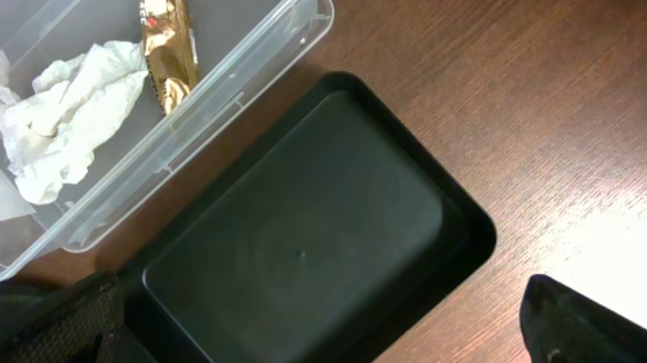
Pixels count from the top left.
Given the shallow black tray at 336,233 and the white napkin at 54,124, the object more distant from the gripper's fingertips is the white napkin.
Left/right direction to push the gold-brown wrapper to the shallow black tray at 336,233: right.
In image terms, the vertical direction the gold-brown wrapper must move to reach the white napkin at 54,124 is down.
